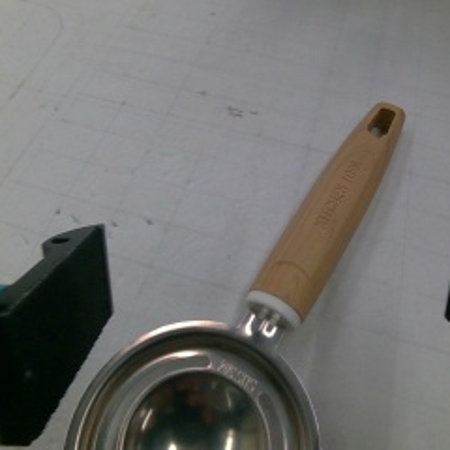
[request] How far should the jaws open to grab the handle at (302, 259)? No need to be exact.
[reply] 2 cm
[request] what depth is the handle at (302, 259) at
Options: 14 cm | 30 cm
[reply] 14 cm
